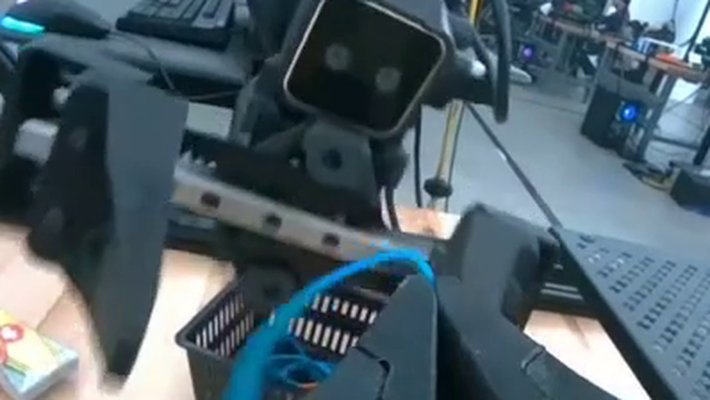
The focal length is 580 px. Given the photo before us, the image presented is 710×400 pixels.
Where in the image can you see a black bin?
(247, 343)

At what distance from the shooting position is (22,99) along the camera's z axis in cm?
16.6

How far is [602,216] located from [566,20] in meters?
2.402

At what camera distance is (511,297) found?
19.4 centimetres

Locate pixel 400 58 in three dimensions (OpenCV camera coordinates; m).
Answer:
(0.015, -0.047, 0.189)

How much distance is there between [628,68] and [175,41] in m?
3.867

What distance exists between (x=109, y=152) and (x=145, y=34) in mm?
769

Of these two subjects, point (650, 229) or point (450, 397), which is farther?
point (650, 229)

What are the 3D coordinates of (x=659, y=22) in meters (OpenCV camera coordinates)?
(2.429, -1.417, 4.462)

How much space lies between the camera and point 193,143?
18.1 centimetres

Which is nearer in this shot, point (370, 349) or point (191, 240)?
point (370, 349)

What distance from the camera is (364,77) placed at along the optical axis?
0.634 ft

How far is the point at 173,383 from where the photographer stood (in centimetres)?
36.0

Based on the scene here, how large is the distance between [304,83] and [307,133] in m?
0.017

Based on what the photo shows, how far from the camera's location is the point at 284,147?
19.7 cm

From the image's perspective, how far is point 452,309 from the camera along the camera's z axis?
0.088 metres

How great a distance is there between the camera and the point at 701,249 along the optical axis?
9.323 ft

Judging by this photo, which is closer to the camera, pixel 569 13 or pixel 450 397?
pixel 450 397
